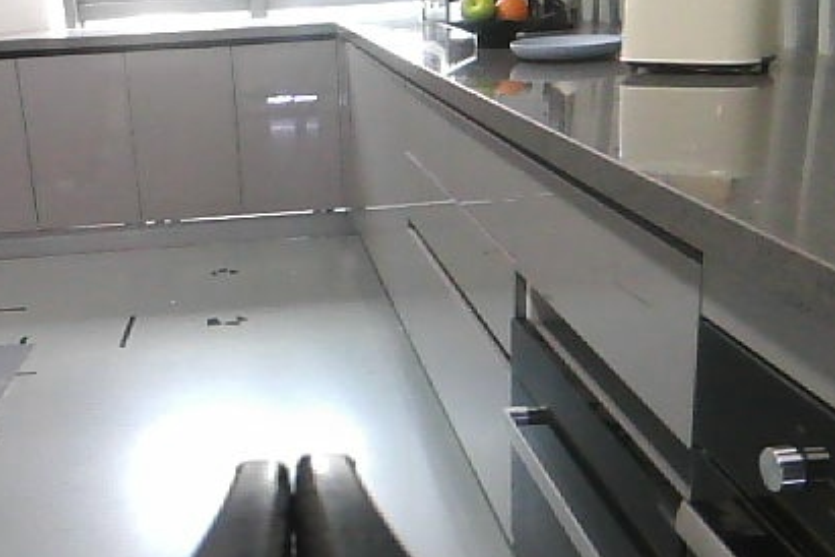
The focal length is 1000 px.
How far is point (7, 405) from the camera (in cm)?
255.5
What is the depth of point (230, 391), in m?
2.551
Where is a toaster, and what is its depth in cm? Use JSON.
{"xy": [708, 17], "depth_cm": 151.6}
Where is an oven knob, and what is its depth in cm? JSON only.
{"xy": [789, 468], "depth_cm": 70.7}
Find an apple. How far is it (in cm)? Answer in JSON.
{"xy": [478, 3], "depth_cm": 222.2}
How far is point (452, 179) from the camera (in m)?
1.877
